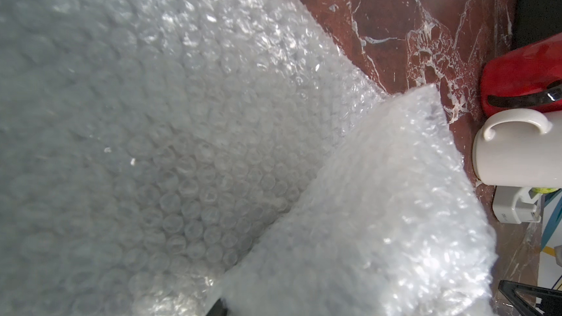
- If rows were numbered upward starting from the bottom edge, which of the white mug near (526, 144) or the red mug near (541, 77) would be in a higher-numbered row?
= the red mug
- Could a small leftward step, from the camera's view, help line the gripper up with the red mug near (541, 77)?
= no
